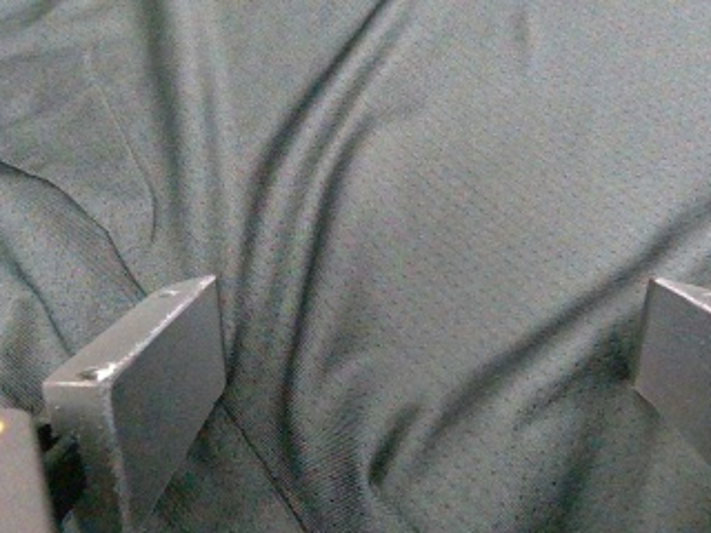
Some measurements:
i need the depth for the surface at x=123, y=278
5.1 inches.
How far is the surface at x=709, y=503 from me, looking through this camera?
3.4 inches.
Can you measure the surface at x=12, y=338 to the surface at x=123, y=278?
1.2 inches.
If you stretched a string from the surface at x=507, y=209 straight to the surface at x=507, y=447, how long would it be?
2.4 inches.
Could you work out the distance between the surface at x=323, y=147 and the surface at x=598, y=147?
3.0 inches.
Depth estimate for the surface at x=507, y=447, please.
4.2 inches.
